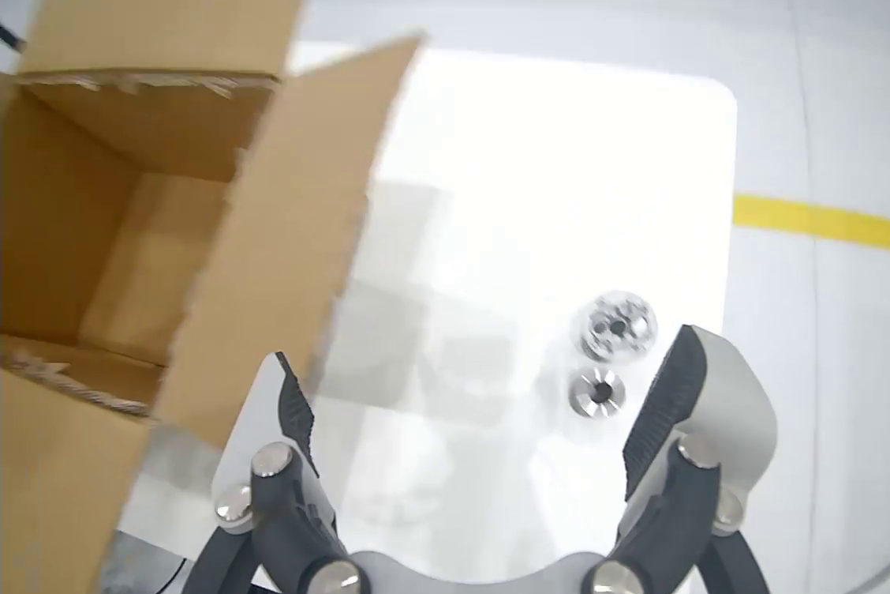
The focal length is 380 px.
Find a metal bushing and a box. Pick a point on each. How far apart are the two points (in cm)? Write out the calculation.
Metal bushing: at (594, 391), depth ≈ 34.3 cm
Box: at (184, 200), depth ≈ 41.3 cm
Difference in the image plane ≈ 47.9 cm
Depth difference = 41.3 - 34.3 = 7.0 cm
Straight-line distance = sqrt(difference in the image plane^2 + depth difference^2) = sqrt(47.9^2 + 7.0^2) = 48.4 cm
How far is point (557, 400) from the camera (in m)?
0.343
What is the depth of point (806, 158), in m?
1.042
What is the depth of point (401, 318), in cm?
37.0
